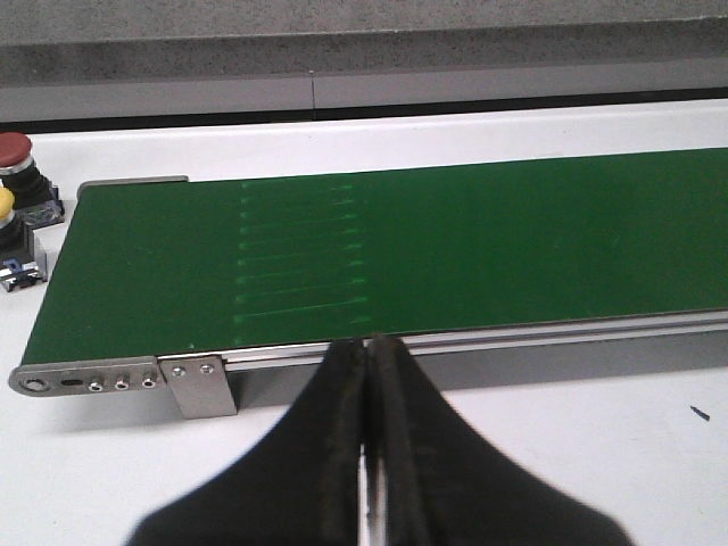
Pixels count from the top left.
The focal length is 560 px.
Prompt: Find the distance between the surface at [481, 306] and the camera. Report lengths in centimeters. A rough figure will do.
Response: 34

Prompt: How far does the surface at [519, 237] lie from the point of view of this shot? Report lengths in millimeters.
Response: 377

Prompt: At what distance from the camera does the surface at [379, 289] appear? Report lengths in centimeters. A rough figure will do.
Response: 35

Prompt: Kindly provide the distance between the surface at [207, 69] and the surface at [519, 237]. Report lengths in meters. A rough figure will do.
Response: 0.33

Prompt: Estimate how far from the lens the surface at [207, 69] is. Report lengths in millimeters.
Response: 523

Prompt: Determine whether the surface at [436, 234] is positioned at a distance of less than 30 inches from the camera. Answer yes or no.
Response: yes

